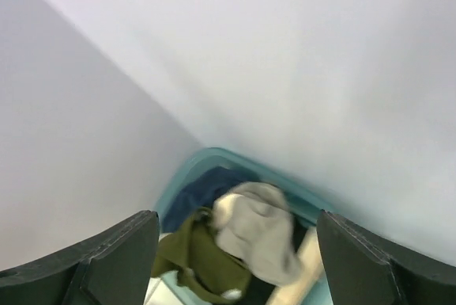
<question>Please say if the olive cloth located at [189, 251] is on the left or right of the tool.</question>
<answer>Compared with the jaws, the olive cloth located at [189, 251] is off to the left.</answer>
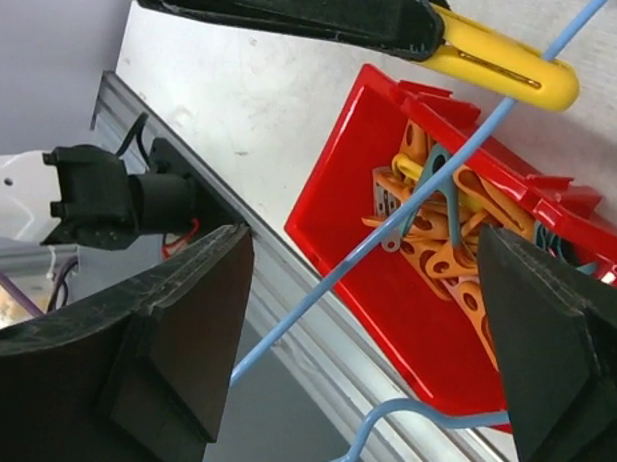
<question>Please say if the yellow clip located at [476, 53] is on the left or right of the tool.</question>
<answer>Compared with the jaws, the yellow clip located at [476, 53] is off to the right.</answer>
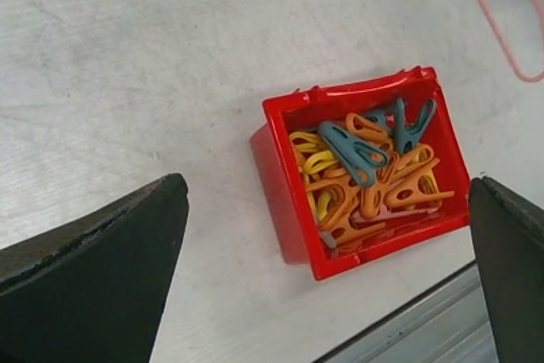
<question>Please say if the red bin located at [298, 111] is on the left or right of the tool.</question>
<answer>Compared with the jaws, the red bin located at [298, 111] is off to the left.</answer>
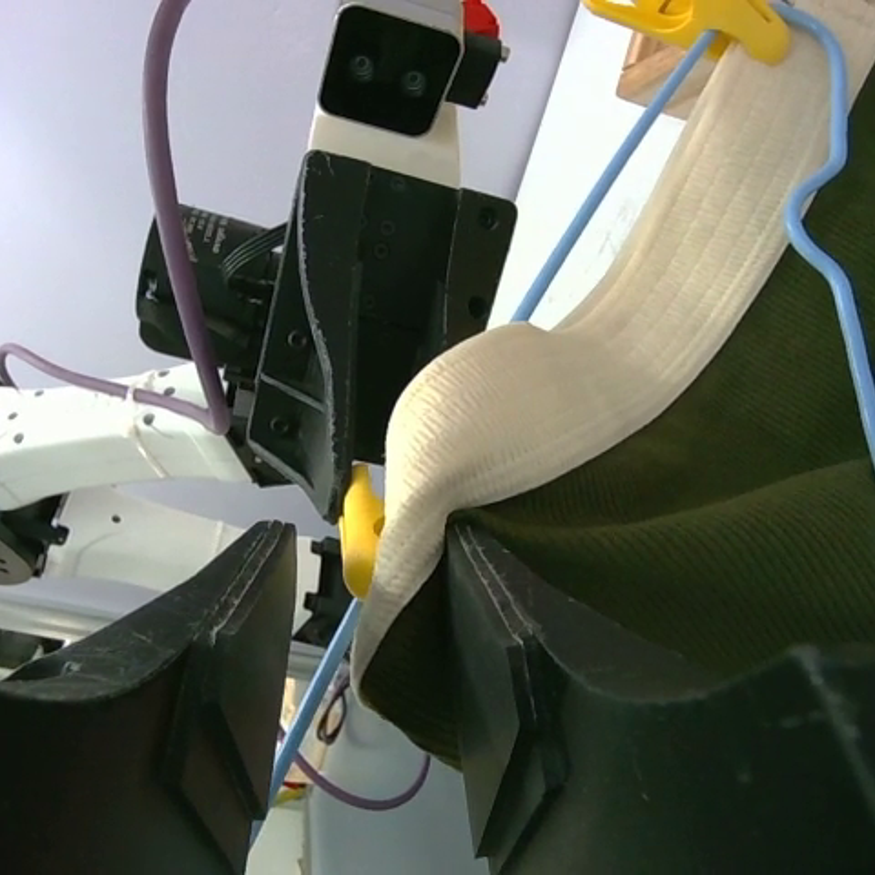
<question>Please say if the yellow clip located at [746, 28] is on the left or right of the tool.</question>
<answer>Compared with the jaws, the yellow clip located at [746, 28] is off to the right.</answer>
